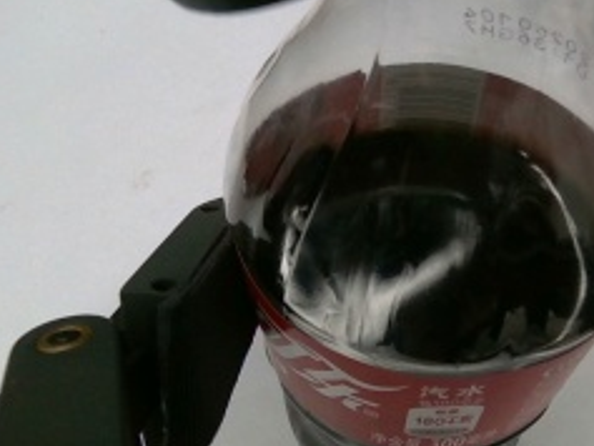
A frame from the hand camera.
How far does point (479, 369) sit from the cola bottle at (437, 251)? Tell me briefly. About 15mm apart.
Work out how far the cola bottle at (437, 251) is from the camera's viewpoint. Tell me briefly. It's about 64mm away.
Can you tell how far point (304, 189) is from the camera? Tell me briefly. Somewhere near 70mm.
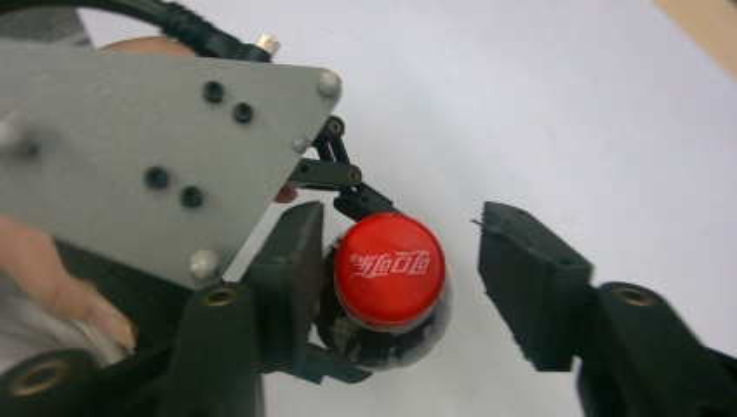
How far does the cap at (390, 270) sit from point (445, 360)? Tell me briefly. About 213mm apart.
Work out how far the cap at (390, 270) is from the camera's viewpoint. Tell me briefly. It's about 88mm away.
Can you tell how far point (308, 183) is from the camera? Tell me briefly. Somewhere near 159mm.
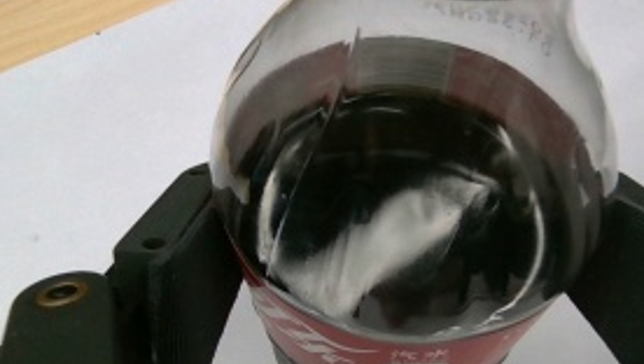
How far does point (185, 162) sit from point (52, 211)? Tell me briefly. About 60mm apart.
Work out how far point (185, 162) is from the camera's viewpoint. Tell me briefly. It's about 247mm away.
Can you tell how far point (318, 120) is from the camera? Tell me briefly. Somewhere near 68mm.
